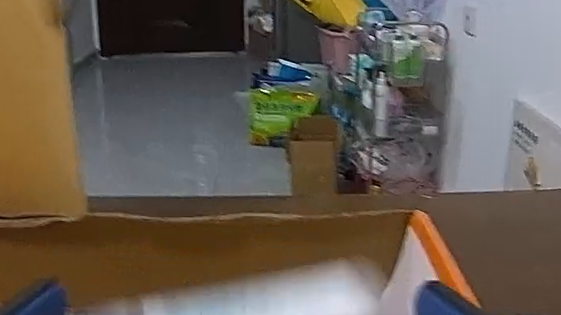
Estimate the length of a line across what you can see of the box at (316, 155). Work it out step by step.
True size: about 17.7 cm
Edges: (287, 155), (338, 155)
Size in pixels = 338 - 287 = 51 px
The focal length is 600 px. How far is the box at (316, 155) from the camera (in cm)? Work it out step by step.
Depth = focal length * true size / size in pixels = 600 * 17.7 / 51 = 208.2 cm
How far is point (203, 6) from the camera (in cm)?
448.0
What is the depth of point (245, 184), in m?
2.486
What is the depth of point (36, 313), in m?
0.115
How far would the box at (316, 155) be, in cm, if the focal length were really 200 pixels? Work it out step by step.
Depth = focal length * true size / size in pixels = 200 * 17.7 / 51 = 69.4 cm
